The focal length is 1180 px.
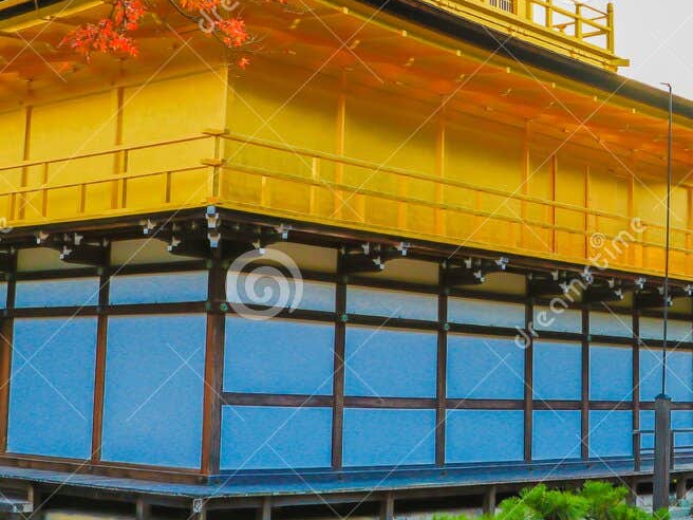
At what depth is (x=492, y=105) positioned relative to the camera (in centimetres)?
1823

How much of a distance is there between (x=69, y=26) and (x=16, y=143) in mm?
3254

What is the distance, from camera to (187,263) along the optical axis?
1461cm

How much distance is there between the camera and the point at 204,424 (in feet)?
46.3

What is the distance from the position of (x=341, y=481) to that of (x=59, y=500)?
3.59 m

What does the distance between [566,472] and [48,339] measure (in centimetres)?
806

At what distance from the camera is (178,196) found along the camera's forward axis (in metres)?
15.3

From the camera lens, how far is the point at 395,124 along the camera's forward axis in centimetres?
1714

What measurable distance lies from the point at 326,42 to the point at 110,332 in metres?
4.67

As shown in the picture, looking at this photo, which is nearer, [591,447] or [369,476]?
[369,476]

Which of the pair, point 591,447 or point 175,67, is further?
point 591,447

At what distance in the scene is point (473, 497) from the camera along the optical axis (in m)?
17.1

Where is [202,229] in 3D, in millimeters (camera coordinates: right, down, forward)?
(-1612, -350, 13392)

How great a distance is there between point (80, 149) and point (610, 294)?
8.81m

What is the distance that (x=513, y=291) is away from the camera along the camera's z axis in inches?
718

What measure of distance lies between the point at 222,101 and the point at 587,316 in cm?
808

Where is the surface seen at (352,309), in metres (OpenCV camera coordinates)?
(0.09, 0.63, 15.60)

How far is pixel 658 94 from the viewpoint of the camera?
18.9 meters

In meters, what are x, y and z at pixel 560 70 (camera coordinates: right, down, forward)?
(3.18, -2.81, 17.16)

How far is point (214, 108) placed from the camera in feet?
48.9

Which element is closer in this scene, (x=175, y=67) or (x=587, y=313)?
(x=175, y=67)
